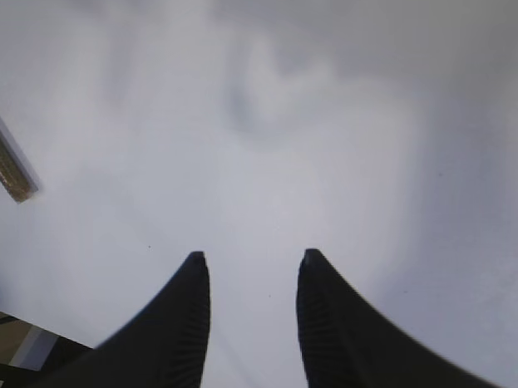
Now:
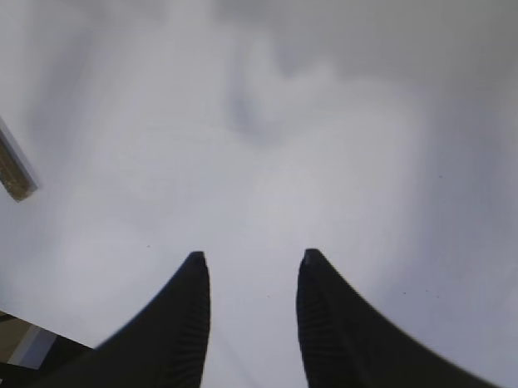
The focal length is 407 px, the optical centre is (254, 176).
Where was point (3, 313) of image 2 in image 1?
[5, 315]
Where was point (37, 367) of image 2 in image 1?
[38, 369]
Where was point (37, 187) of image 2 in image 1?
[37, 188]
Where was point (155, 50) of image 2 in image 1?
[155, 51]
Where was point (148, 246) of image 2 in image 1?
[148, 246]
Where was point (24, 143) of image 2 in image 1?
[24, 144]
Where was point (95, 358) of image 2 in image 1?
on the gripper
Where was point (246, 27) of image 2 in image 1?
[245, 28]
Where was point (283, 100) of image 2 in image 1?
[282, 101]
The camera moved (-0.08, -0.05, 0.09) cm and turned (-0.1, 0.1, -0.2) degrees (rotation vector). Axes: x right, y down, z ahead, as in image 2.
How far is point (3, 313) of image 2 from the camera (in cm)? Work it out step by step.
In image 1: (5, 315)
Lens distortion: small
Corrected for the turn = (5, 315) rotated by (0.1, -0.1, 0.2) degrees = (4, 313)
Parallax in x = 4 - 3 = 1 px, too small to triangulate
Depth ~ 34.5 cm
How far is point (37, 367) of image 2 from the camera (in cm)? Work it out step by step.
In image 1: (38, 369)
Lens distortion: small
Corrected for the turn = (38, 369) rotated by (0.1, -0.1, 0.2) degrees = (37, 368)
Parallax in y = 368 - 367 = 1 px, too small to triangulate
Depth ~ 66.1 cm
